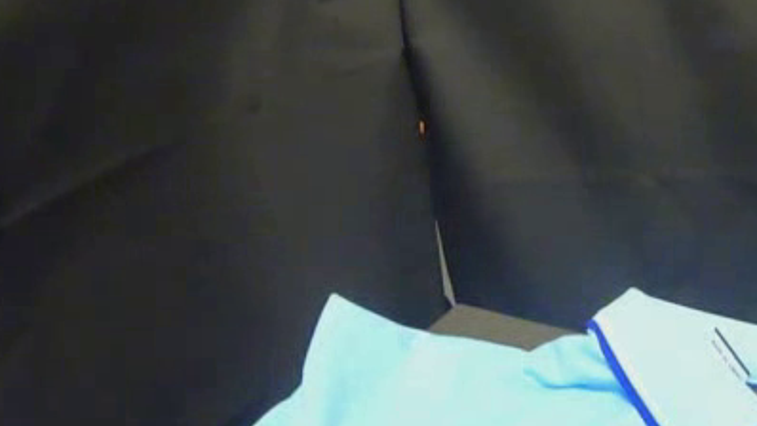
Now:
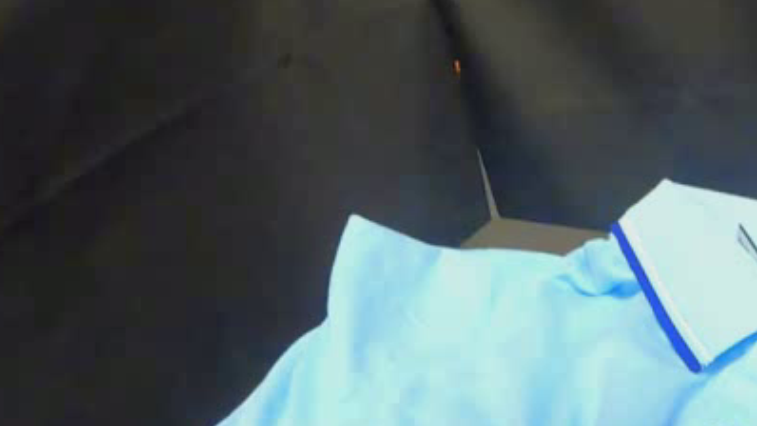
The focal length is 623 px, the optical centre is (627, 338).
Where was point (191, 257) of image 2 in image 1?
[145, 299]
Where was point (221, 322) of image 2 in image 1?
[169, 366]
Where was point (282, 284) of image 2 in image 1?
[236, 336]
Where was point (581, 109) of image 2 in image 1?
[538, 181]
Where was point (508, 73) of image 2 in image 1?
[471, 140]
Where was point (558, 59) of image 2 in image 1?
[521, 130]
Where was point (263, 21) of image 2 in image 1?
[239, 65]
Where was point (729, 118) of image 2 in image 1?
[681, 199]
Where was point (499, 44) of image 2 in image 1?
[465, 110]
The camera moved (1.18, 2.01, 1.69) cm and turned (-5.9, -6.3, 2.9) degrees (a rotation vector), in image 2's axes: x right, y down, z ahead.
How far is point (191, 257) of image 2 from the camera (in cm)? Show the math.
In image 1: (145, 299)
Lens distortion: too large to triangulate
Depth by eye ≈ 53.6 cm
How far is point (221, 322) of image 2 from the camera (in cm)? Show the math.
In image 1: (169, 366)
Lens distortion: too large to triangulate
Depth by eye ≈ 58.6 cm
